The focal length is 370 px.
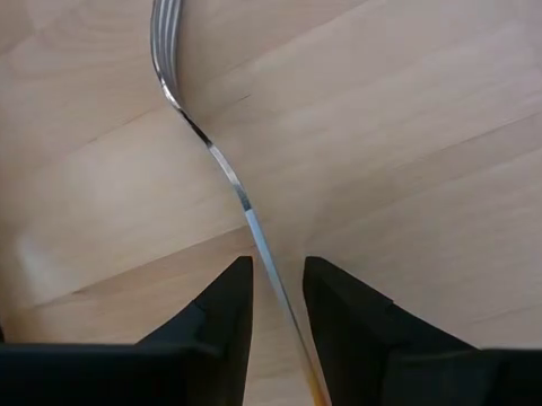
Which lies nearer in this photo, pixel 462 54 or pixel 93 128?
pixel 462 54

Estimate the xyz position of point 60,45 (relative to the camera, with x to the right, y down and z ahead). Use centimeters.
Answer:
(-7.6, -5.7, 12.5)

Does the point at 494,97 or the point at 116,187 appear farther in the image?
the point at 116,187

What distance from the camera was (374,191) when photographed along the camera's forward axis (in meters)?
0.107

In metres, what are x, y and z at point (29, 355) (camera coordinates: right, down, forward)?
(-0.023, 0.015, 0.033)

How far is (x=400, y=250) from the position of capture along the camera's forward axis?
4.18 inches

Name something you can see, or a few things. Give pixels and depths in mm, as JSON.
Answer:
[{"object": "slim silver fork", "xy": [209, 147], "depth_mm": 114}]

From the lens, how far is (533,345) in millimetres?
101

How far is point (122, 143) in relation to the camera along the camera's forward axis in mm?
122

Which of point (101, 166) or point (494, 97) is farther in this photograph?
point (101, 166)

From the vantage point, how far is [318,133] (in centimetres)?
10.9

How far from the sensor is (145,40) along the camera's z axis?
119 mm

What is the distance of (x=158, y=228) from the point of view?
4.77 inches

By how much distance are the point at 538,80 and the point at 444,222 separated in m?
0.042

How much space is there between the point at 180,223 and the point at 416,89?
81mm

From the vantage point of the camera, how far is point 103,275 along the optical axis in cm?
12.7

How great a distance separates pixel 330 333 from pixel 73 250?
98 mm

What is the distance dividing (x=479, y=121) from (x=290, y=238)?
60 mm
